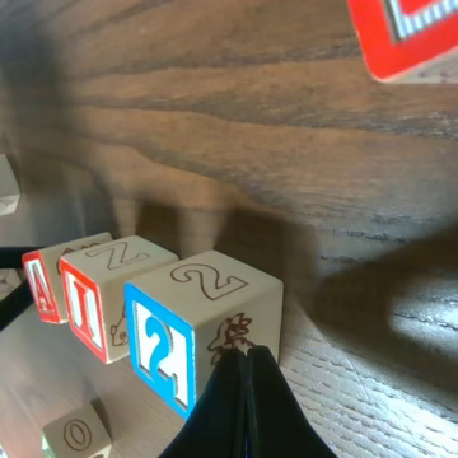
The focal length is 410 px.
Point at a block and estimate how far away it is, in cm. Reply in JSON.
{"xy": [202, 303], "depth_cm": 9.7}
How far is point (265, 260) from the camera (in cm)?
11.0
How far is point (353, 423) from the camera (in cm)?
10.1
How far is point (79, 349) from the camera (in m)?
0.25
